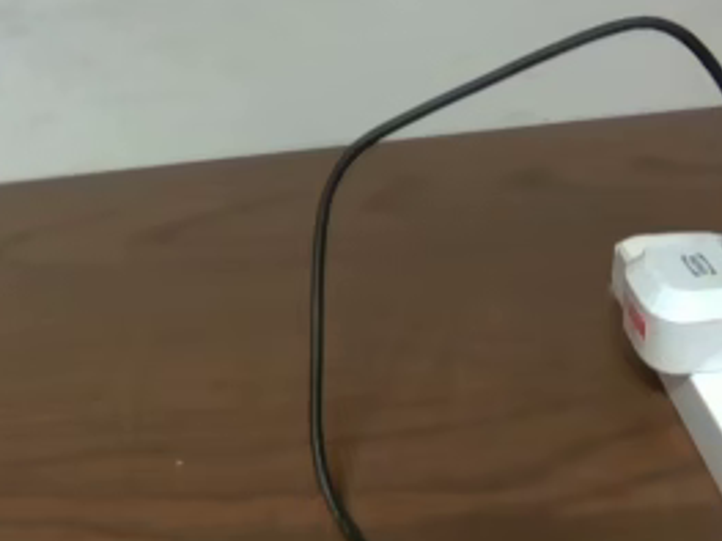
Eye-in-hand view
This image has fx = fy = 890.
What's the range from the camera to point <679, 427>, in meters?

Point <679, 427> sits about 0.341 meters away.

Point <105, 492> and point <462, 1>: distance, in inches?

Looks like 15.2 inches.

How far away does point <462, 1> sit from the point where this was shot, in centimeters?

Close to 57.7 centimeters.

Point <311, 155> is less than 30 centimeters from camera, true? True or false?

false

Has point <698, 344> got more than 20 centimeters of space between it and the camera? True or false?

true

